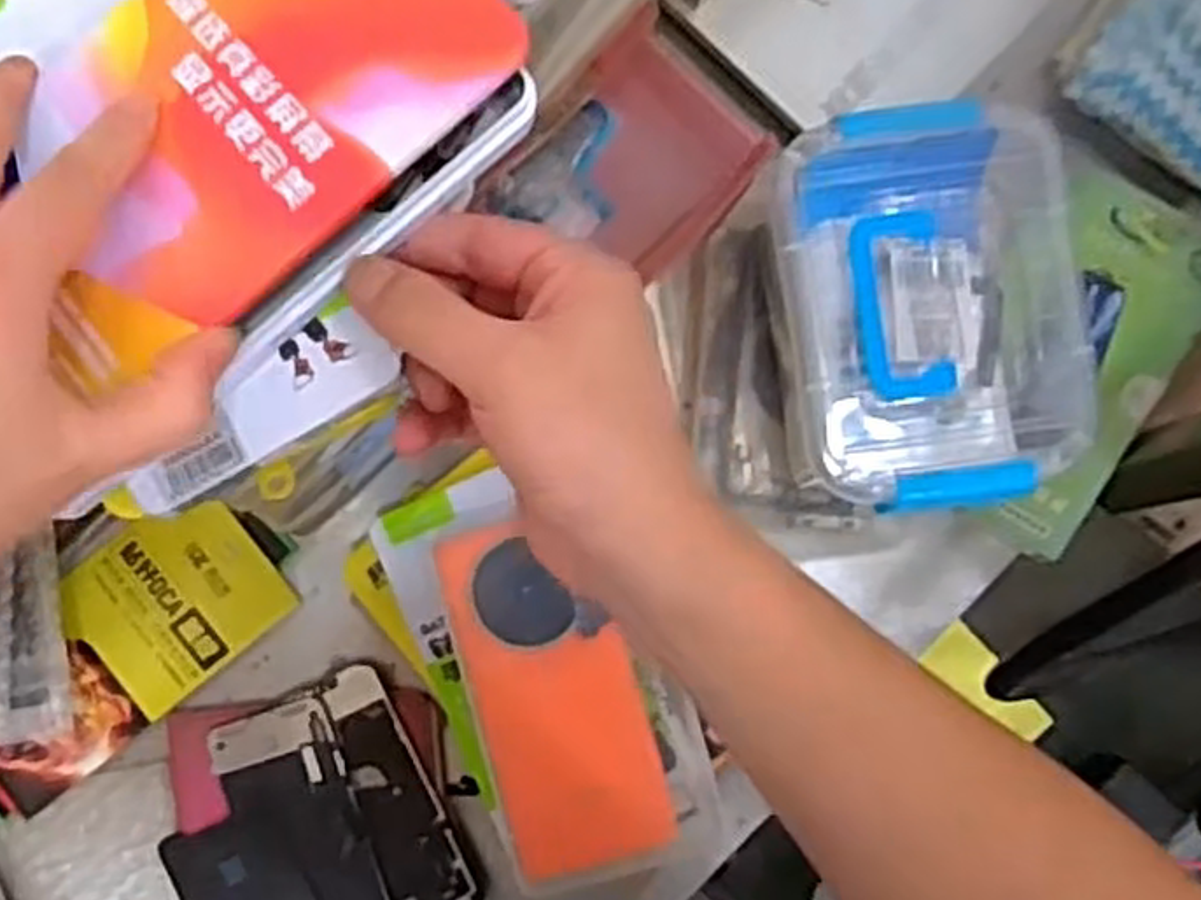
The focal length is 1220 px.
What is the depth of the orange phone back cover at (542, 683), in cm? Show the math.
Opposite edges: (510, 523), (610, 871)
Real size: about 16.7 cm
Size in the image = sqrt((610 - 510)^2 + (871 - 523)^2) = 362 px
Depth = focal length * real size / size in the image = 1220 * 16.7 / 362 = 56.3 cm
